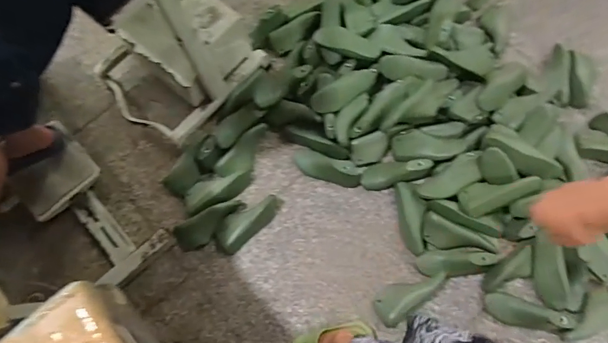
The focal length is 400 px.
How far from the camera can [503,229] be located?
1.026 meters

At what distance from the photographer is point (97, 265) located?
1135mm

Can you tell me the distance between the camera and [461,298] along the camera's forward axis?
1.040m

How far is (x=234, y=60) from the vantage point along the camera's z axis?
45.72 inches

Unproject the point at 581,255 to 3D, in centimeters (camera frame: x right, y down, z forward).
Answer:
(69.4, 21.1, 100.2)

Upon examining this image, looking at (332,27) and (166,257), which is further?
(332,27)

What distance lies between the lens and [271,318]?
40.23 inches

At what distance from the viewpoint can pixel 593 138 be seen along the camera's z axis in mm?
1156

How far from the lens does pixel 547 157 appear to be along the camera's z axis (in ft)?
3.484

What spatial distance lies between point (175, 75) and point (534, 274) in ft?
3.502

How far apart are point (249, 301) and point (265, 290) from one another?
5.1 centimetres

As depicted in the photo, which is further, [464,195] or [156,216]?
[156,216]

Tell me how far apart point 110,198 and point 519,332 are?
1.151 m

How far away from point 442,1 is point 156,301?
1.168 meters

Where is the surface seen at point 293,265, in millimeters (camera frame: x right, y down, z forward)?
(-27, 252, 1074)

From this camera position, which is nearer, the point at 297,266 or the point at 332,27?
the point at 297,266

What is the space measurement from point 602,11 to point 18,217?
1.898 meters

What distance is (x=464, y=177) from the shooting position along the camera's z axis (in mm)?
1049

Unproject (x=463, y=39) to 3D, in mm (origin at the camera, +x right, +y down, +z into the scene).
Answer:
(487, -402, 1220)

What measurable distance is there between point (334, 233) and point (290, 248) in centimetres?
12.8

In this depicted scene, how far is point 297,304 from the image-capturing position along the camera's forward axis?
103.9 cm
